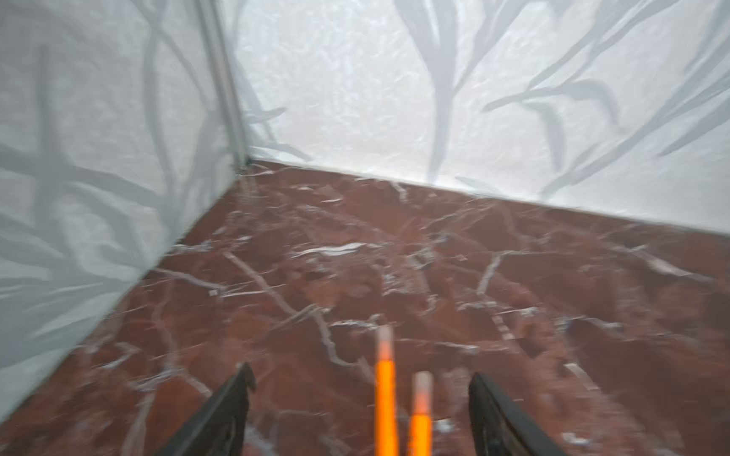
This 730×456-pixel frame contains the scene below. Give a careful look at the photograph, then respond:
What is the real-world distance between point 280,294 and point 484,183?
41.0 cm

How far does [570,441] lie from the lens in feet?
0.814

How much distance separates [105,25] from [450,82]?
456 mm

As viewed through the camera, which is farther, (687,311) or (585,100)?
(585,100)

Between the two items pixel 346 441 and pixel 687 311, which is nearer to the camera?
pixel 346 441

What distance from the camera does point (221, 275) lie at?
0.356 metres

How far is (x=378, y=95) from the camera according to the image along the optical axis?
0.488m

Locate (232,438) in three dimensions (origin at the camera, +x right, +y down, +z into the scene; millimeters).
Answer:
(-39, 58, 83)

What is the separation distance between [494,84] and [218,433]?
51.2 centimetres

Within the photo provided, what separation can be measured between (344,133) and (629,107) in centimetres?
44.4

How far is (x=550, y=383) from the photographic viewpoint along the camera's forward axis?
282 mm

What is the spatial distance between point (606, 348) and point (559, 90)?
0.340m

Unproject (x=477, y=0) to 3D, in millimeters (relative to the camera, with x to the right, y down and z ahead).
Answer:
(153, -290, 391)

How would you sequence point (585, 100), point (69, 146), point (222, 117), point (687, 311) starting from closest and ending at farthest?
point (69, 146) → point (687, 311) → point (585, 100) → point (222, 117)

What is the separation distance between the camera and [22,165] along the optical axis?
27.3 cm

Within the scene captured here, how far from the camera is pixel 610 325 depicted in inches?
13.08

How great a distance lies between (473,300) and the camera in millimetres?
349

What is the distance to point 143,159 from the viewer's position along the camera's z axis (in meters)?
0.392

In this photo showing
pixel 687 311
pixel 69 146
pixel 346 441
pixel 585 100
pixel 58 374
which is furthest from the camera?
pixel 585 100

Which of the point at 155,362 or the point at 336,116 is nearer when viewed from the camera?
the point at 155,362

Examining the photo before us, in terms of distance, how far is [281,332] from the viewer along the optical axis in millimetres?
305

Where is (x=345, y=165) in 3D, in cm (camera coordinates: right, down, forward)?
(-4.0, -11.6, 56.8)

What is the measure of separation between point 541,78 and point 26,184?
2.114 ft
